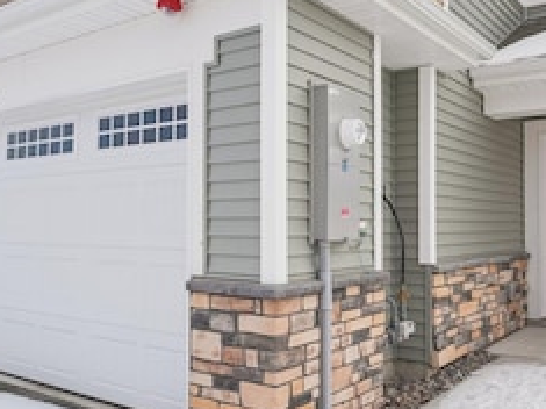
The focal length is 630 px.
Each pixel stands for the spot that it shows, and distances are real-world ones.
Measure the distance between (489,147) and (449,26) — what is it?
2.38 metres

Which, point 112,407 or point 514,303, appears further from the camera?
point 514,303

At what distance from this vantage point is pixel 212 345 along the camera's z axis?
4101 millimetres

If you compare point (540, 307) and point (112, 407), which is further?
point (540, 307)

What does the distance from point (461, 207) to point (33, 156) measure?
4261mm

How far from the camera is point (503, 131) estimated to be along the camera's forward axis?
25.1 feet

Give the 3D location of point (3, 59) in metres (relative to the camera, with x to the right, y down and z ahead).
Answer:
(-2.48, -1.33, 5.76)

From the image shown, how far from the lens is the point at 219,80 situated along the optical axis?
4185 mm

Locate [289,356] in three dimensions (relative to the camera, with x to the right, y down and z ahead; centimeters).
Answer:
(10, 95, 388)

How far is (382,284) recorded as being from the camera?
16.2ft

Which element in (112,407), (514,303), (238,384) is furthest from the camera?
(514,303)

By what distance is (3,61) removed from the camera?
580 centimetres

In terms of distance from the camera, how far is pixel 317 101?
4.14 metres

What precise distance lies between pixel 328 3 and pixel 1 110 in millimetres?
3359

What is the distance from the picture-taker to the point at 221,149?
4.17m

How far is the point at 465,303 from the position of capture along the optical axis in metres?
6.41

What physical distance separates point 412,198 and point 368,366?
5.93 feet

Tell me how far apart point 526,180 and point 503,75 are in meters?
2.13

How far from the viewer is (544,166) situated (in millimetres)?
8186

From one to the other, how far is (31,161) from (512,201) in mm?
5650

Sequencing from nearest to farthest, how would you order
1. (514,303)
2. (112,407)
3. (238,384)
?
(238,384) → (112,407) → (514,303)

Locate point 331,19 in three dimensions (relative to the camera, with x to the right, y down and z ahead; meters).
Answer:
(0.41, -1.30, 4.43)
